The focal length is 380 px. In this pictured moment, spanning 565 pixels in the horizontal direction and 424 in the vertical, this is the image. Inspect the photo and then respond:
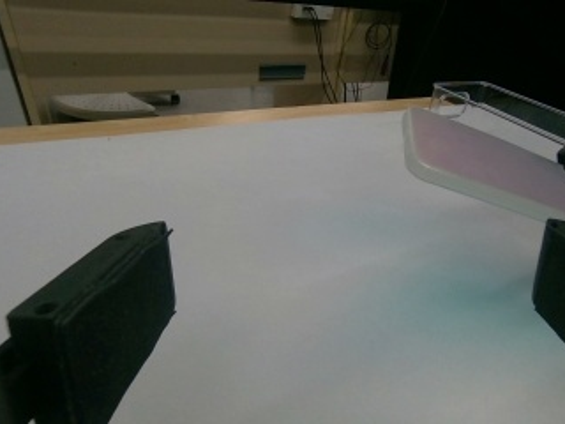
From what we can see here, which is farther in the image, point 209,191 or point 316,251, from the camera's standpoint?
point 209,191

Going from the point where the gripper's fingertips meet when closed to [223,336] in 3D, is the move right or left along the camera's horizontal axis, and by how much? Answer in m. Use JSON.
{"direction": "left", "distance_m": 0.052}

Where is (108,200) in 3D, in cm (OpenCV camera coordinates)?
(-14.0, -0.9, 32.2)

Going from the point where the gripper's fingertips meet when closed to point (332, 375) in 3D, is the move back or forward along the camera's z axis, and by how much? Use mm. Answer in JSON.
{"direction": "forward", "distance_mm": 90}

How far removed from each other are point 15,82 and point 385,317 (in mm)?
1409

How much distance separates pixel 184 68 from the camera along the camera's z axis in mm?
1447

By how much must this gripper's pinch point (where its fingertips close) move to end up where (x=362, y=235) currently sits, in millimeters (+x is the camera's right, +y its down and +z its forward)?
(47, 12, 195)

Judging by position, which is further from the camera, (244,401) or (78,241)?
(78,241)

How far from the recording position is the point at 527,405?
0.192 metres

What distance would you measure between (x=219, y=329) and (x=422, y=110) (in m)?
0.188

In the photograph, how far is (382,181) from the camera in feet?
1.266

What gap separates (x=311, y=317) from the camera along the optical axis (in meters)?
0.234

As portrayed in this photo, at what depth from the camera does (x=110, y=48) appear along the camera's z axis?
1.314 metres

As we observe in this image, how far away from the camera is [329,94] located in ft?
5.798

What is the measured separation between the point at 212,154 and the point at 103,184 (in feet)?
0.358

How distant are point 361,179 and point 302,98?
4.705 ft

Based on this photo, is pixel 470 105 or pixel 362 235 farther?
pixel 470 105

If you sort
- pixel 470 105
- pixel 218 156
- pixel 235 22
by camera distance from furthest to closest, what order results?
pixel 235 22 → pixel 470 105 → pixel 218 156

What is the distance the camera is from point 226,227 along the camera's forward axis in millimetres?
304

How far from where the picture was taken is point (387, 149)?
454 millimetres

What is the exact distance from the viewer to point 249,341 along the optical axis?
0.715ft

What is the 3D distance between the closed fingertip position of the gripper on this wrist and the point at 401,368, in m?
0.133

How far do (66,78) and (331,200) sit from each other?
129.5 centimetres

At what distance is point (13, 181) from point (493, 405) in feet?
1.261

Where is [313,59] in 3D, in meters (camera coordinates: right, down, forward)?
(0.135, -0.657, 1.640)

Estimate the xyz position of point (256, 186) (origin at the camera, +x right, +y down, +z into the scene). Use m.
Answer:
(-0.023, -0.024, 0.358)

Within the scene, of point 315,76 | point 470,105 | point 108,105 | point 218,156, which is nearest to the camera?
point 218,156
